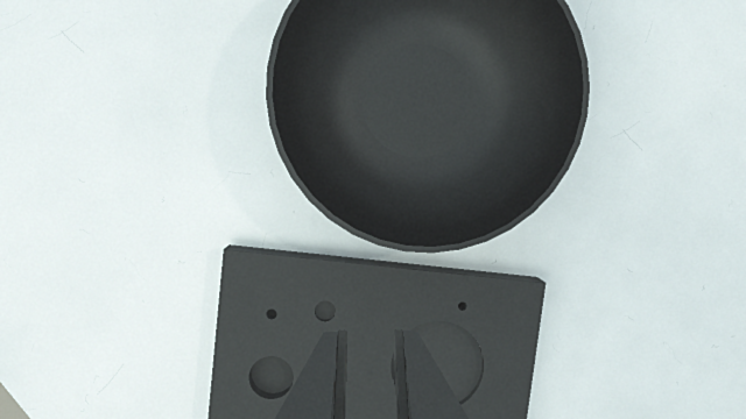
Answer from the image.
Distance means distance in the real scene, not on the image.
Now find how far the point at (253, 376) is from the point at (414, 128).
6.3 inches.
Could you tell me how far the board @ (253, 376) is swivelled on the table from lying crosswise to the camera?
6°.
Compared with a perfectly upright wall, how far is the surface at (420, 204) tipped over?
45°.
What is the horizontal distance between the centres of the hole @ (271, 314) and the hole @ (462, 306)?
4.0 inches.
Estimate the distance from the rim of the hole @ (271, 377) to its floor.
0.3 inches.
